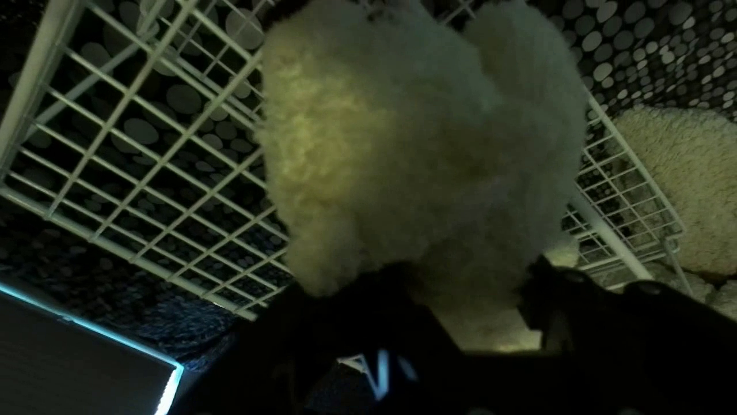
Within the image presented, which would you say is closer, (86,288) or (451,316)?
(451,316)

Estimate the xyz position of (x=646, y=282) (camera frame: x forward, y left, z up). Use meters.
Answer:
(0.120, -0.078, -0.021)

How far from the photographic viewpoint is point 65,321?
1125 mm

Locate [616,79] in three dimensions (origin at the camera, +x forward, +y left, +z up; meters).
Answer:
(0.522, -0.304, 0.160)

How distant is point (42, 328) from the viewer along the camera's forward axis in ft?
3.553

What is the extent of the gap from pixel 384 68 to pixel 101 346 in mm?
1374

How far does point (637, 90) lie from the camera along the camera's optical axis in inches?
21.03

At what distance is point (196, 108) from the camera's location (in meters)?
0.592

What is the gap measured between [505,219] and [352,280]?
49 millimetres

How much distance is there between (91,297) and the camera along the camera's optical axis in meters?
1.022

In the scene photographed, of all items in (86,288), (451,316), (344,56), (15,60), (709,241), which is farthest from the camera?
(86,288)

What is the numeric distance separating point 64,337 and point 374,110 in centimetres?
134.4

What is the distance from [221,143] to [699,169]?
66.1cm

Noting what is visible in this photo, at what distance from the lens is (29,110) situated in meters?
0.155

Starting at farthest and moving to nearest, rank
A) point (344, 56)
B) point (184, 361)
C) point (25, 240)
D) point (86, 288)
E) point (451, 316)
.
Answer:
point (184, 361)
point (86, 288)
point (25, 240)
point (451, 316)
point (344, 56)

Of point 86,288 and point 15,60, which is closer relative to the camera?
point 15,60

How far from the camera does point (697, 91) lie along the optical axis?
0.537m

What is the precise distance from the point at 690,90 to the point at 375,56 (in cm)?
60.2

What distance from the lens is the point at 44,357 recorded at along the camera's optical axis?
3.536ft

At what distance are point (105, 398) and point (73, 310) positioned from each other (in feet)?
0.896

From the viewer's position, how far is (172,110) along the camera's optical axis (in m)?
0.593

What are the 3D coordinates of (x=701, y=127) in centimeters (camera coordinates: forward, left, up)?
(53.1, -41.5, 10.2)
